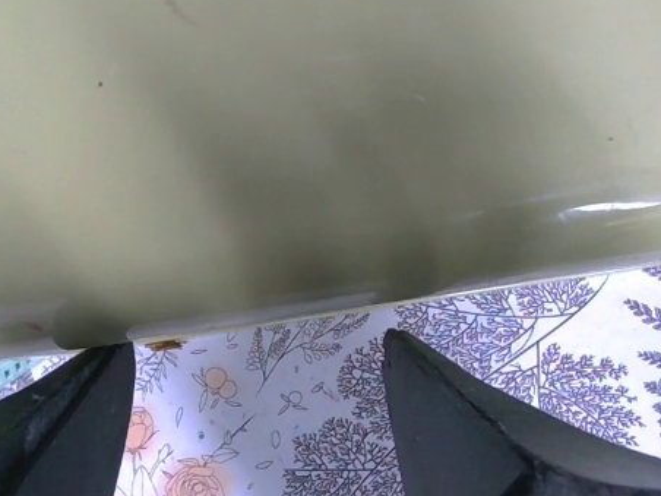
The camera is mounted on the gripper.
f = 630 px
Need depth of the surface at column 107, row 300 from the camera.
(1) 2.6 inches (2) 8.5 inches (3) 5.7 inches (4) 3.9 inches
4
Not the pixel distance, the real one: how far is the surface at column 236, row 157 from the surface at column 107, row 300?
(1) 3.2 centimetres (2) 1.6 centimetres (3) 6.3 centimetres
1
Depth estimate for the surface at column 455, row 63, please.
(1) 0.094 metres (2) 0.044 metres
1
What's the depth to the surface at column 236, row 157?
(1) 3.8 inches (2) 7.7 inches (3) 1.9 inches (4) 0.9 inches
1
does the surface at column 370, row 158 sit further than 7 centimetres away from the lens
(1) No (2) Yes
2
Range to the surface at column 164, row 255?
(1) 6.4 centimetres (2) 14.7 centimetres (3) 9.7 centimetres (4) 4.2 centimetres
3
